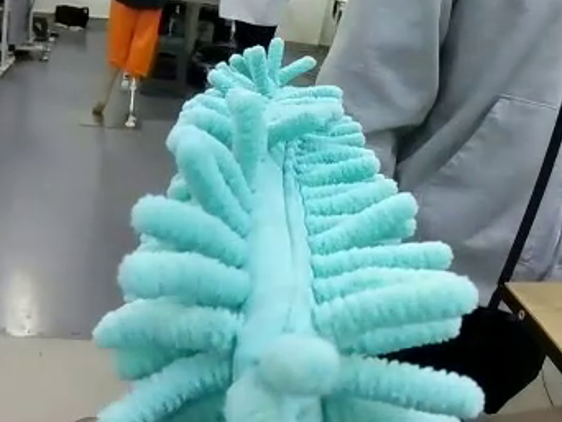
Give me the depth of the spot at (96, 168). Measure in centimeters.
285.4cm.
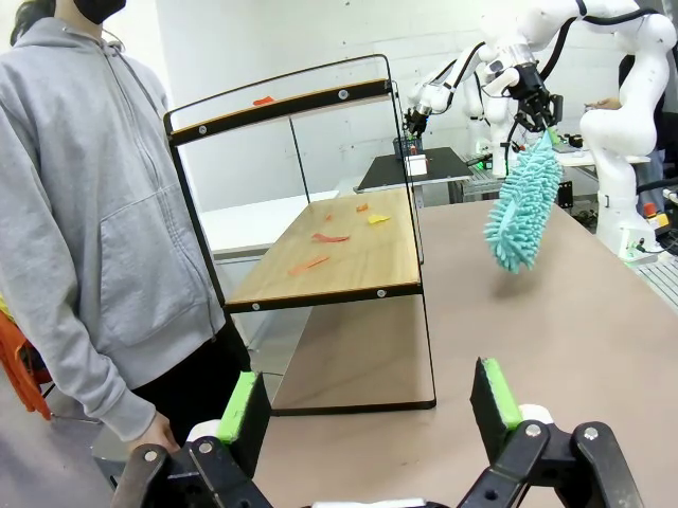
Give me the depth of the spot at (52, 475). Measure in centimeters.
119.4cm.
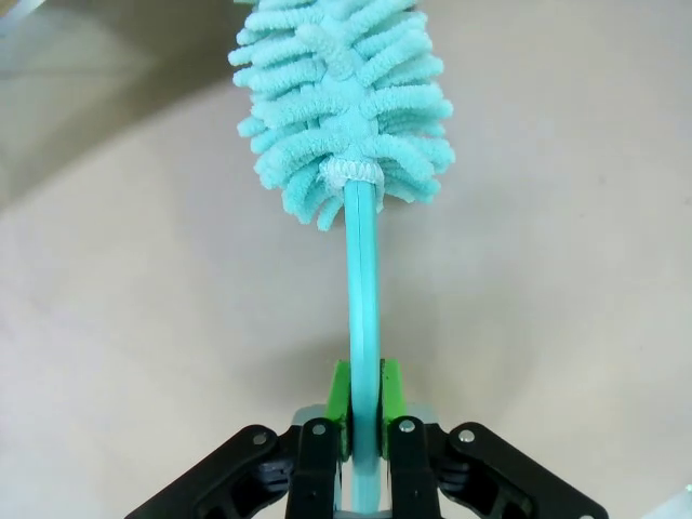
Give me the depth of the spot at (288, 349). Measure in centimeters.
22.2cm.
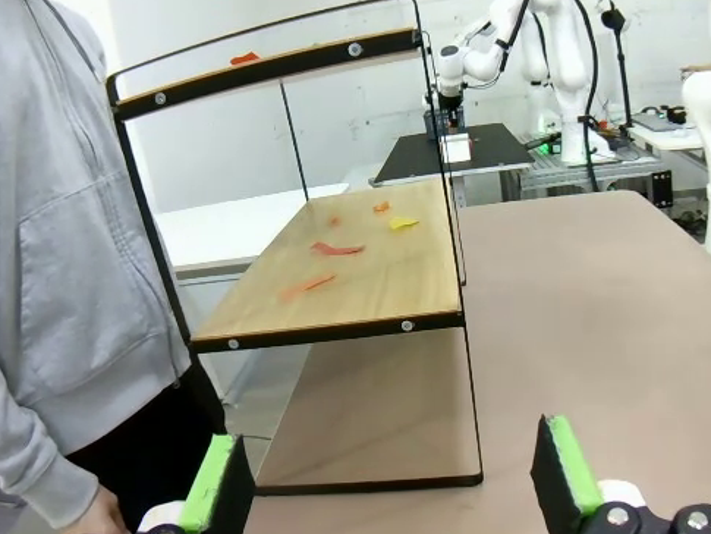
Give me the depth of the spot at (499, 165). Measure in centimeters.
198.9cm.
